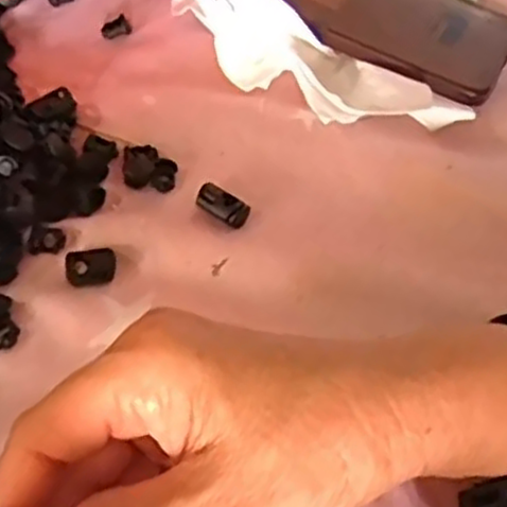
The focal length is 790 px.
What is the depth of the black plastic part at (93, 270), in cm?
31.8
